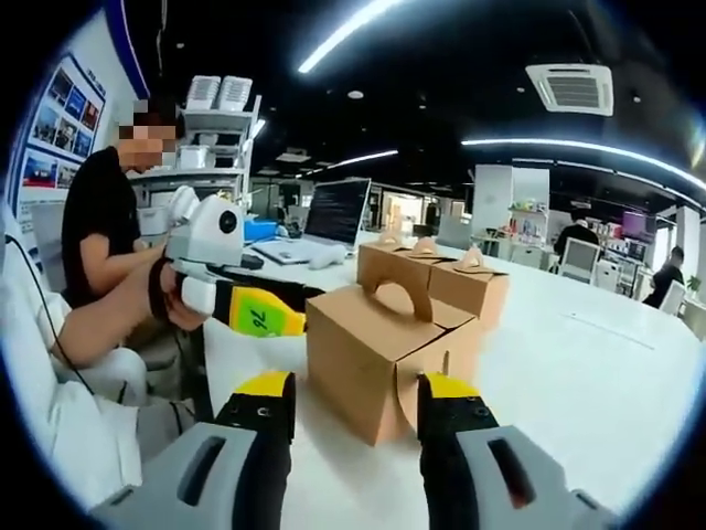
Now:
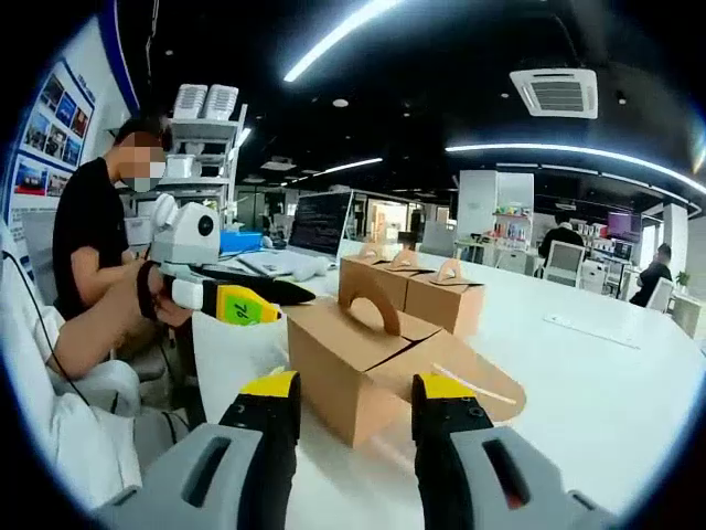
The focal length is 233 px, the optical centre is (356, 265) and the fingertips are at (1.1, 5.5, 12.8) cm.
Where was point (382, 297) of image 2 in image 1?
[411, 282]
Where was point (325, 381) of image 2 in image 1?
[346, 373]
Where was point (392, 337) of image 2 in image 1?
[424, 324]
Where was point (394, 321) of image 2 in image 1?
[426, 307]
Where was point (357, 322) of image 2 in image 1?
[385, 308]
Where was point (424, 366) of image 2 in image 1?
[455, 356]
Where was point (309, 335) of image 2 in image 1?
[333, 321]
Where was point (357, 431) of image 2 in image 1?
[382, 427]
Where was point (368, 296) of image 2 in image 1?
[396, 281]
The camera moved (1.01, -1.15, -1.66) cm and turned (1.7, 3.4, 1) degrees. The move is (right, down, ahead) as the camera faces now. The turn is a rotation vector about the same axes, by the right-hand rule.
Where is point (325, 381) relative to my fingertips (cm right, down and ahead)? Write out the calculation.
In image 1: (346, 373)
Lens distortion: too large to triangulate
Depth ≈ 15.9 cm
Right of the camera ≈ -2.3 cm
Down from the camera ≈ 8.7 cm
From the fingertips = (right, down, depth) - fingertips = (-2.3, 8.7, 15.9) - (1.1, 5.5, 12.8) = (-3.4, 3.2, 3.1) cm
Between the fingers? no
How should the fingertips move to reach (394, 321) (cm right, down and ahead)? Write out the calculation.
In image 1: (426, 307)
Lens distortion: too large to triangulate
Depth ≈ 16.3 cm
Right of the camera = (x - centre x) × depth / focal length = (394 - 356) × 16.3 / 233 = 2.7 cm
Down from the camera = (y - centre y) × depth / focal length = (321 - 265) × 16.3 / 233 = 3.9 cm
From the fingertips = (right, down, depth) - fingertips = (2.7, 3.9, 16.3) - (1.1, 5.5, 12.8) = (1.6, -1.6, 3.5) cm
Between the fingers? no
